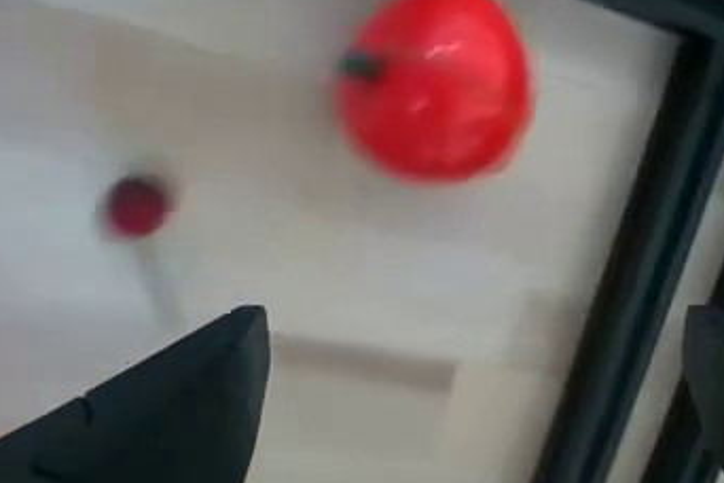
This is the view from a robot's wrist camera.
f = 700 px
**Question:** gap between jaw tips and the black frame rail near (634, 297), in inches?
**Answer:** 6.3

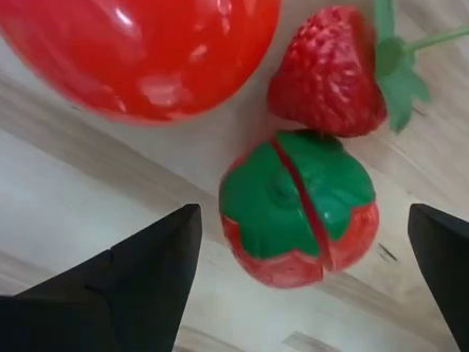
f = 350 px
**Question:** gap between jaw tips and the red tomato near (301, 225), in inches?
**Answer:** 1.1

